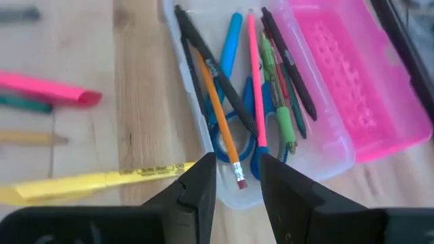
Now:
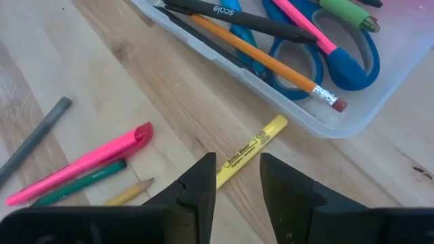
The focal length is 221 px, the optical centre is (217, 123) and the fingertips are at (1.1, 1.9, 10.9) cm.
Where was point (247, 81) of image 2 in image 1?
[199, 127]
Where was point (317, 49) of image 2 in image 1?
[255, 137]
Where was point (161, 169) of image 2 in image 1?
[81, 137]
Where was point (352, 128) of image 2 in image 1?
[239, 204]
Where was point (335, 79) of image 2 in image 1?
[251, 164]
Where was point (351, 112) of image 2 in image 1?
[246, 192]
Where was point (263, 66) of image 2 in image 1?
[216, 120]
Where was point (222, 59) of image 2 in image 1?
[194, 97]
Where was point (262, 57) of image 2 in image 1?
[219, 116]
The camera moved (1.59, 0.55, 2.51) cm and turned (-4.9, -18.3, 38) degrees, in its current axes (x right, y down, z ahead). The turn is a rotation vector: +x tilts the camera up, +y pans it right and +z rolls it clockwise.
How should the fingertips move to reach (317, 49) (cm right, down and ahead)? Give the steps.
Match in image 1: (255, 137)
Lens distortion: small
Without the rotation = (255, 137) rotated by (4.9, 18.3, -38) degrees = (324, 66)
Shift in y = 66 - 49 = 17 px
Pixels from centre = 66 - 123 = -57 px
Depth = (focal length × move down - pixels from centre × move ahead) / shift = (221 × 0.55 - (-57) × 2.51) / 17 = (121.55 - (-143.07)) / 17 = 264.62 / 17 = 15.6 cm
Right of the camera = (x - centre x) × depth / focal length = (317 - 217) × 15.6 / 221 = 7.1 cm
Down from the camera = (y - centre y) × depth / focal length = (49 - 123) × 15.6 / 221 = -5.2 cm
Offset = (right, down, depth) - fingertips = (7.1, -5.2, 15.6) - (1.1, 1.9, 10.9) = (6.0, -7.1, 4.7) cm
Between the fingers? no
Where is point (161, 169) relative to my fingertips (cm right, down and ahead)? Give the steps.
Match in image 1: (81, 137)
Lens distortion: small
Without the rotation = (81, 137) rotated by (4.9, 18.3, -38) degrees = (187, 168)
Shift in x = 187 - 161 = 26 px
Pixels from centre = 187 - 217 = -30 px
Depth = (focal length × move right - pixels from centre × move ahead) / shift = (221 × 1.59 - (-30) × 2.51) / 26 = (351.39 - (-75.3)) / 26 = 426.69 / 26 = 16.4 cm
Right of the camera = (x - centre x) × depth / focal length = (161 - 217) × 16.4 / 221 = -4.2 cm
Down from the camera = (y - centre y) × depth / focal length = (169 - 123) × 16.4 / 221 = 3.4 cm
Offset = (right, down, depth) - fingertips = (-4.2, 3.4, 16.4) - (1.1, 1.9, 10.9) = (-5.3, 1.5, 5.5) cm
Between the fingers? no
